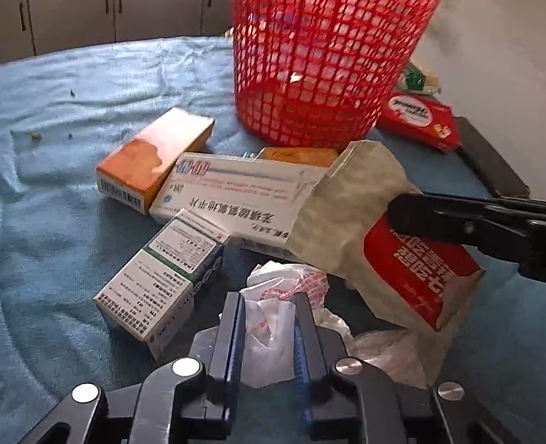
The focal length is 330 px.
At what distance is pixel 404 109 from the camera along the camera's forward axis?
1.192 ft

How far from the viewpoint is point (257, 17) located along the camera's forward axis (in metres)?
0.22

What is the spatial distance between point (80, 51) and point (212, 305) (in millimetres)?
449

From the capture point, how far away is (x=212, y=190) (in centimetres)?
20.5

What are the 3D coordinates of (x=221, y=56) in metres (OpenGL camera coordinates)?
(-0.072, 0.232, -0.424)

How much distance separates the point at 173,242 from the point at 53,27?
4.509ft

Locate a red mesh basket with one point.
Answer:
(319,51)

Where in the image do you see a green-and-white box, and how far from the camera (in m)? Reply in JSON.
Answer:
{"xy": [162, 278], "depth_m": 0.158}

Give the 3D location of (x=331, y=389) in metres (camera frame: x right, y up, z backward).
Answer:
(0.015, -0.041, -0.074)

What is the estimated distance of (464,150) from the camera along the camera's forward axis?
364 mm

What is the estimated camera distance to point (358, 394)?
68mm

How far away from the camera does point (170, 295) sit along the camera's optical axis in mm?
153

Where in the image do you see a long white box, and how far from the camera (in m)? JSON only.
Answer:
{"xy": [238, 197], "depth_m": 0.197}

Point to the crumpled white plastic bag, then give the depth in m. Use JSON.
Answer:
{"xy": [276, 316], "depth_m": 0.118}

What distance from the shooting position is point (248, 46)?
0.810 feet

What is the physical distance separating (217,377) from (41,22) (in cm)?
147.8

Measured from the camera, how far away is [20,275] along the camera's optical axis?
17.0 centimetres

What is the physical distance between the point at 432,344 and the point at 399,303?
3.1cm

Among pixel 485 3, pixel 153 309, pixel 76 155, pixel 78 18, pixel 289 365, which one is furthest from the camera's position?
pixel 78 18

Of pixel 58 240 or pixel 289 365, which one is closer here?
pixel 289 365

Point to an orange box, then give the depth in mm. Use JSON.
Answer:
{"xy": [151, 159], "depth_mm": 226}

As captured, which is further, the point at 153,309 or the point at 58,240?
the point at 58,240
